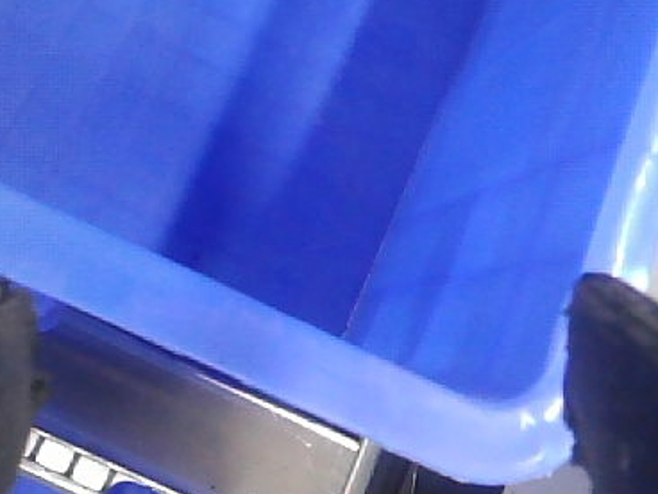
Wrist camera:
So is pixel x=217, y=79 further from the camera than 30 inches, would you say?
No.
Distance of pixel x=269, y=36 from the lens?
346 millimetres.
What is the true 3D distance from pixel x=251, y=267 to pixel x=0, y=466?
Straight line: 230 millimetres.
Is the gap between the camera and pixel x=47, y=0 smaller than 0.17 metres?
No.
